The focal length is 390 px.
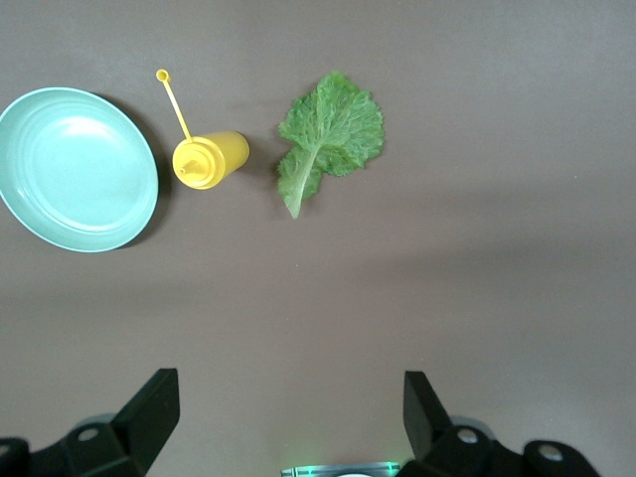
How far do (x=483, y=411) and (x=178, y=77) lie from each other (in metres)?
0.648

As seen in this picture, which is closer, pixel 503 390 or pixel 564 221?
pixel 564 221

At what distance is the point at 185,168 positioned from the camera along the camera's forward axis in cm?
32.9

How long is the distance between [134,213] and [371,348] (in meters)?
0.376

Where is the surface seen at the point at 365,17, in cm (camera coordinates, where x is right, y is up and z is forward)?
(5.1, 25.3, 43.3)

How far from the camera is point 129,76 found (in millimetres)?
451

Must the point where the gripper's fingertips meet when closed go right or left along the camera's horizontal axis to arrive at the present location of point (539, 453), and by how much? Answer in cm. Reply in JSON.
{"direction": "right", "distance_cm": 6.6}

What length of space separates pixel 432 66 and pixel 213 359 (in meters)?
0.497

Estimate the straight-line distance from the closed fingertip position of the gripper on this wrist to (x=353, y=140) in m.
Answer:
0.350

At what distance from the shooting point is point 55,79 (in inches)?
17.78

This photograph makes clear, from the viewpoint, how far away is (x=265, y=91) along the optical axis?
0.458 meters

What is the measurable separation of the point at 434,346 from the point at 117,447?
52.3cm

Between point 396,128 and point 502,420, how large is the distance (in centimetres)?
48.9

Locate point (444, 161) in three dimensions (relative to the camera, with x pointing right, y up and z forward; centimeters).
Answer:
(15.6, 9.9, 48.3)

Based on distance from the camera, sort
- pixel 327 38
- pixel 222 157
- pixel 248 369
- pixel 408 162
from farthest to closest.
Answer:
pixel 248 369 > pixel 408 162 > pixel 327 38 > pixel 222 157

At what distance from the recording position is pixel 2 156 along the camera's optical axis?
18.05 inches

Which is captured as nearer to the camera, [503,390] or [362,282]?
[362,282]

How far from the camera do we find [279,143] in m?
0.477

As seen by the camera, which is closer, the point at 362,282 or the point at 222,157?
the point at 222,157

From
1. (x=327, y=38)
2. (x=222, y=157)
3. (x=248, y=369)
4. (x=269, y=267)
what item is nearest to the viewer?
(x=222, y=157)

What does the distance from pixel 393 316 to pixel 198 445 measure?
387 mm

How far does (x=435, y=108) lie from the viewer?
18.24 inches

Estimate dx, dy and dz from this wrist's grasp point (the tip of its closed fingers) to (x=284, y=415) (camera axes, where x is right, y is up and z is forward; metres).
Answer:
(-0.046, -0.218, 0.441)

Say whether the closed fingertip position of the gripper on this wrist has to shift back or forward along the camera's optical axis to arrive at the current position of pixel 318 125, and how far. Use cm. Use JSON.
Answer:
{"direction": "forward", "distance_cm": 28.9}

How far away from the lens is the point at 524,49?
443 mm

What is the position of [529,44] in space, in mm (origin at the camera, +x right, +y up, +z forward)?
(242, 227, 441)

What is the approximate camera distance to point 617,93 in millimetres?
458
